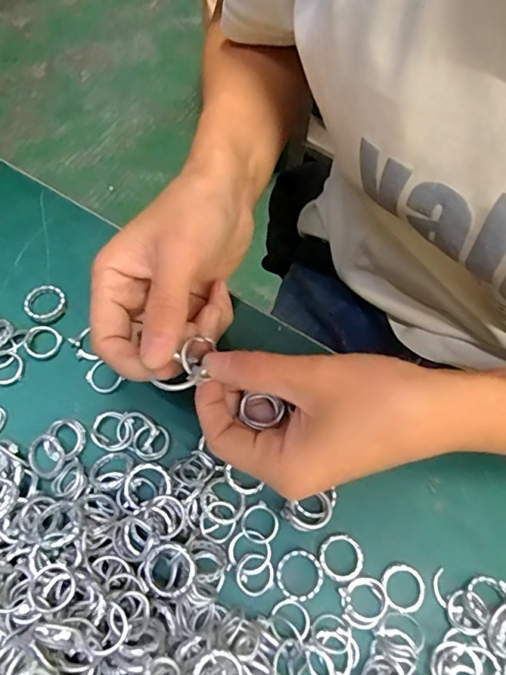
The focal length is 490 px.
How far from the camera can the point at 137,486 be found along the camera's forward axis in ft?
0.87

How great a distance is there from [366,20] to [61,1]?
1663mm

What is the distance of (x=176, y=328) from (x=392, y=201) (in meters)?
0.13

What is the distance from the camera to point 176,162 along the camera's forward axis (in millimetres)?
1246

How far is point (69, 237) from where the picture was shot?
12.53 inches

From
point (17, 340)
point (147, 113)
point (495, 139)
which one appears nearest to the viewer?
point (495, 139)

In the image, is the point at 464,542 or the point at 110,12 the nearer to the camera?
the point at 464,542

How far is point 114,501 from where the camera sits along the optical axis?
257 millimetres

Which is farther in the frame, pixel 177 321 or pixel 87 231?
pixel 87 231

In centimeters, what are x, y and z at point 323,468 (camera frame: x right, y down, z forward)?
(2.8, 5.3, 19.7)

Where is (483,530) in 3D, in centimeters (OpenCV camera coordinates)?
(12.5, 10.5, 26.4)

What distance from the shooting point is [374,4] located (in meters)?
0.21

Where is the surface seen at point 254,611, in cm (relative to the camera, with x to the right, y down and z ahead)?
(0.1, 13.9, 24.8)

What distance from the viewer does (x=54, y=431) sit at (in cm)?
27.4

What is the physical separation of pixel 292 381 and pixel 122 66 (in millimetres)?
1443

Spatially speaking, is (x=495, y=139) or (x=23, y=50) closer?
(x=495, y=139)

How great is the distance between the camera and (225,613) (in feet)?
0.81

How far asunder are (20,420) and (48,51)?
57.93 inches

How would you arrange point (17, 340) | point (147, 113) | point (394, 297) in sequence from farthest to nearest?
point (147, 113)
point (394, 297)
point (17, 340)

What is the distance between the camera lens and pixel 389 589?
0.25m

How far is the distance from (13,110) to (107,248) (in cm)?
134.1

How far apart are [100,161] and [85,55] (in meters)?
0.37

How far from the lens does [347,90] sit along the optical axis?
0.24 m
